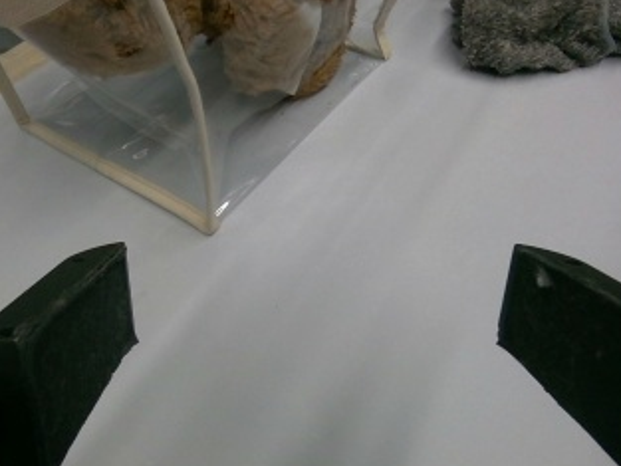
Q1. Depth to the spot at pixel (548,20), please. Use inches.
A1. ~15.1 inches.

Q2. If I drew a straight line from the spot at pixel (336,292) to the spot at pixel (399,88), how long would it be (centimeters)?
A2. ~20.9 centimeters.

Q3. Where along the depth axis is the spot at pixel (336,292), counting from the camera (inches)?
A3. ~10.2 inches.

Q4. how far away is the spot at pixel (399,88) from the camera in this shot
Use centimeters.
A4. ~37.7 centimeters.

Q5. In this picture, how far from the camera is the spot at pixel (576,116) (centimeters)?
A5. ~36.1 centimeters.

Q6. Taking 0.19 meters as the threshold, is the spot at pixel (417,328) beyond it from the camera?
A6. Yes.

